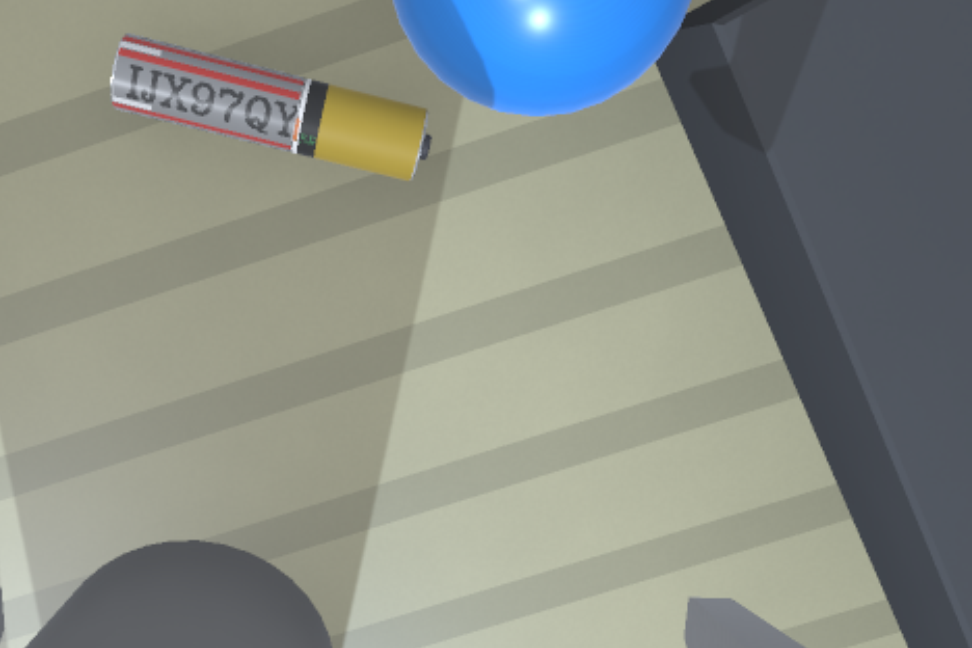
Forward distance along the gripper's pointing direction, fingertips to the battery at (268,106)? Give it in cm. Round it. 5 cm.
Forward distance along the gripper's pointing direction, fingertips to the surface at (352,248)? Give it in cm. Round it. 7 cm.
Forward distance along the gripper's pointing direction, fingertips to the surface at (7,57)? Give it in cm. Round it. 7 cm.
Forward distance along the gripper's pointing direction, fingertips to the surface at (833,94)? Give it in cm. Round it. 3 cm.
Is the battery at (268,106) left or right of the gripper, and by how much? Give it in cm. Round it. Left: 1 cm.
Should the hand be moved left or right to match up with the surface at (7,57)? Left.
